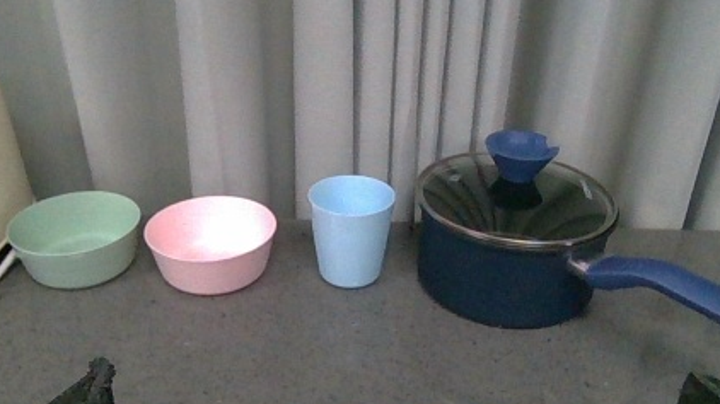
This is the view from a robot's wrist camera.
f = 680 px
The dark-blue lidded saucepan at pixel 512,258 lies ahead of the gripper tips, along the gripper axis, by 15 in.
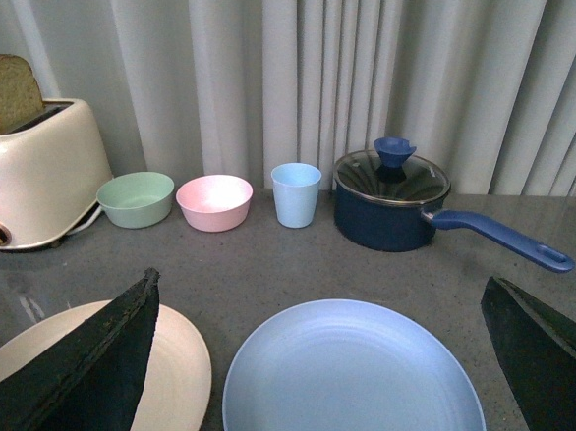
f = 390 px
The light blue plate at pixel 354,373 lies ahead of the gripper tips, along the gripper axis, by 7 in.
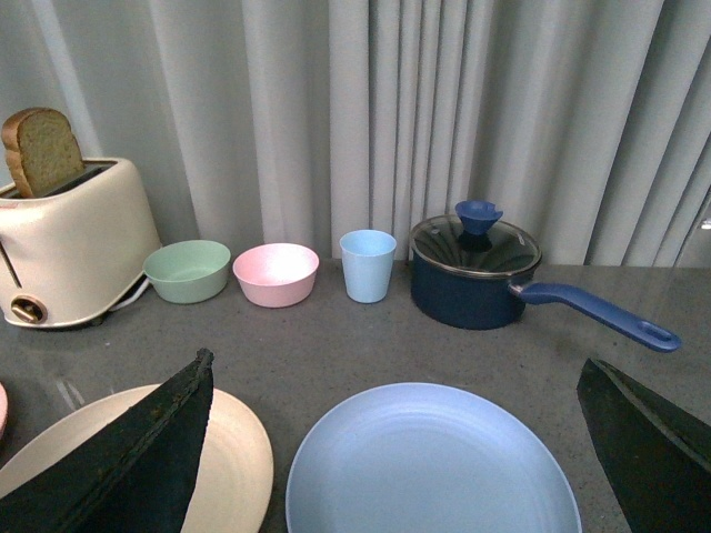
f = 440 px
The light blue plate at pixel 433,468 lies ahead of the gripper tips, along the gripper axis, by 7 in.
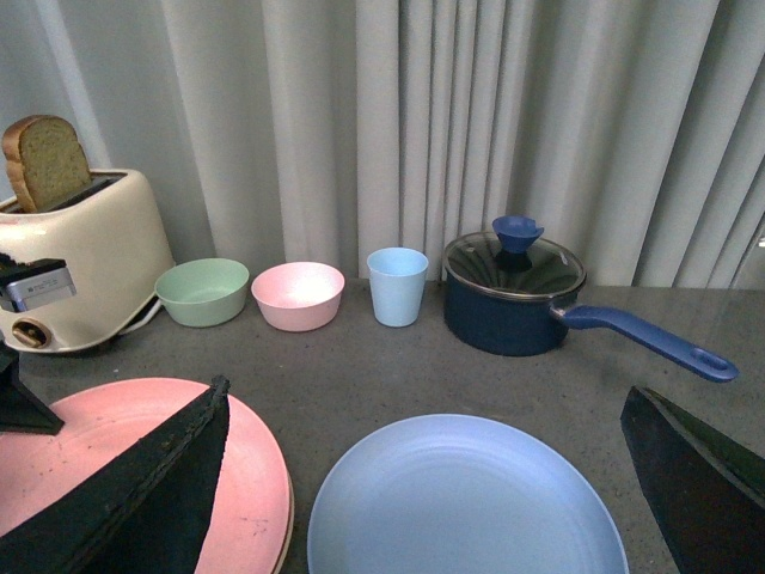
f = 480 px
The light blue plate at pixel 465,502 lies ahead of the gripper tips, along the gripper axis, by 7 in.
